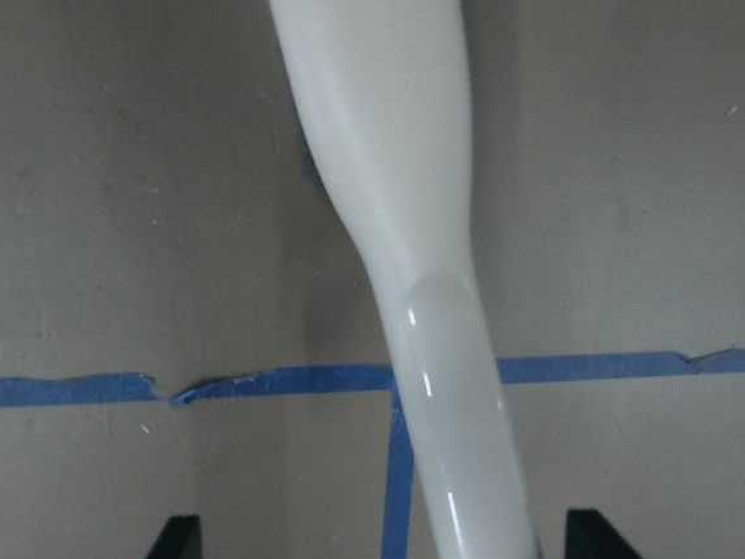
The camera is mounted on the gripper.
* **Camera frame vertical offset sign from the gripper axis for the white brush:** up
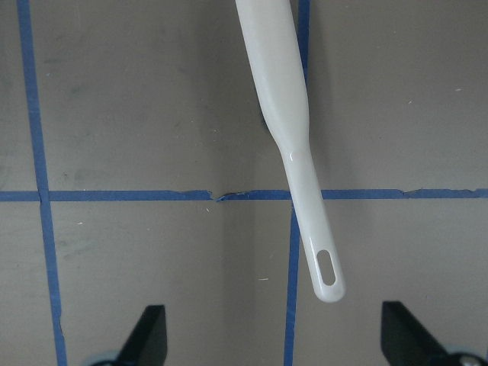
* **Camera frame vertical offset sign from the gripper axis for the white brush:** up
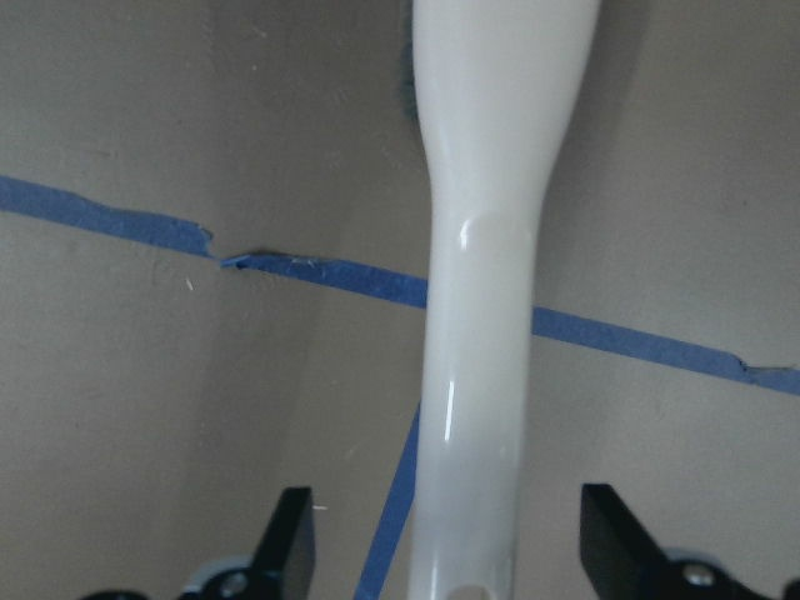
* **Camera frame vertical offset sign from the gripper axis for the white brush:** up
